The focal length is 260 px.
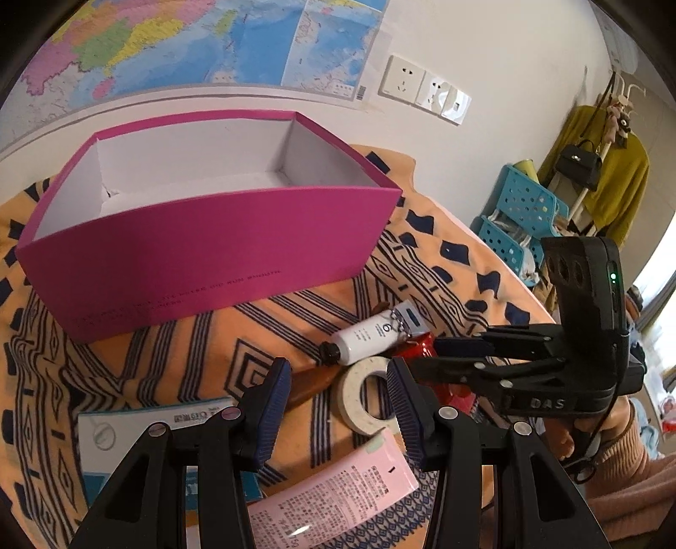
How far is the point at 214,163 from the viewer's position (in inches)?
11.96

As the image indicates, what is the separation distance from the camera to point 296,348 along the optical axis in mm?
198

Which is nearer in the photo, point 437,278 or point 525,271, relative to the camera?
point 437,278

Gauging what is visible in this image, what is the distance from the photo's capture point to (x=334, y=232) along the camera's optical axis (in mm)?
198

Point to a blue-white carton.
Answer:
(116, 450)

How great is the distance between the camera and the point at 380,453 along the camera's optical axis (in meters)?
0.142

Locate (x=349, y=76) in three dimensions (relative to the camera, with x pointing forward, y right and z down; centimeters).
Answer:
(31.5, 1.6, -36.5)

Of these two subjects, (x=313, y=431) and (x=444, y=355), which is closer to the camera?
(x=313, y=431)

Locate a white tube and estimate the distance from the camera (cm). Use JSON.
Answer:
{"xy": [376, 332], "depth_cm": 18.6}

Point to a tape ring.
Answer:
(364, 401)

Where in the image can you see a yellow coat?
[608,177]

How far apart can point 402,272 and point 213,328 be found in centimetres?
21.1

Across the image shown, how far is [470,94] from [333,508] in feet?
2.380

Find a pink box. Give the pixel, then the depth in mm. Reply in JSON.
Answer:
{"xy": [203, 245], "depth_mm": 144}

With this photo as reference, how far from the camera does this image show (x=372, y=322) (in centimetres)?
19.2

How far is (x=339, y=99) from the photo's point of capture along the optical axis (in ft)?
1.131

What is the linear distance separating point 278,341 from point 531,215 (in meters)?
0.853

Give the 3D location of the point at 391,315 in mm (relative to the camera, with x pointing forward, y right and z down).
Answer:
(206, 42, 15)

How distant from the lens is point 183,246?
0.445 ft

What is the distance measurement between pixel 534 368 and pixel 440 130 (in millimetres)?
560

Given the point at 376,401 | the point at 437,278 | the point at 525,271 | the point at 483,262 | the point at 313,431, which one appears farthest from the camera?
the point at 525,271

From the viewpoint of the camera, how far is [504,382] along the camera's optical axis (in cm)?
11.8

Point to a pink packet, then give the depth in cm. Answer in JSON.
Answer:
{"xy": [338, 495], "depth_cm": 11.3}
